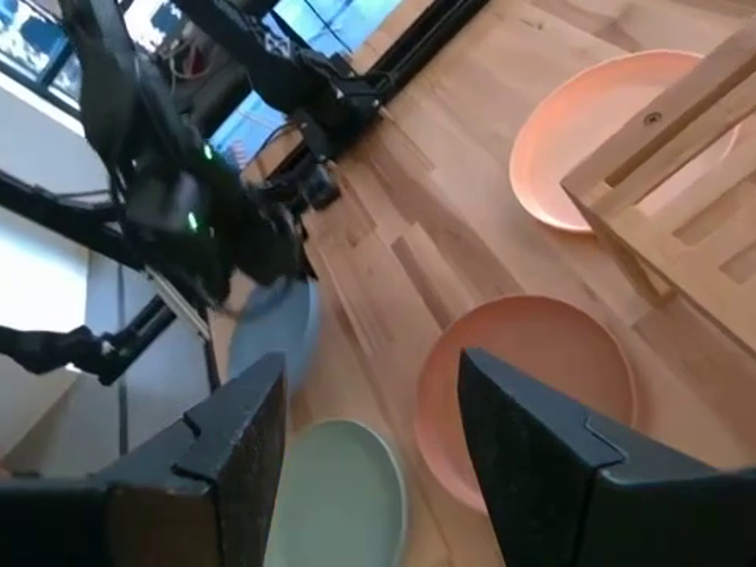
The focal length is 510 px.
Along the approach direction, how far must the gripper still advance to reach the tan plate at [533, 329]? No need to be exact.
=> around 31 centimetres
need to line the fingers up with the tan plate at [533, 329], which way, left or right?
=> right
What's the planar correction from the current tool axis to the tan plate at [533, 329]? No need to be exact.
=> 17 centimetres to the right / 14 centimetres down
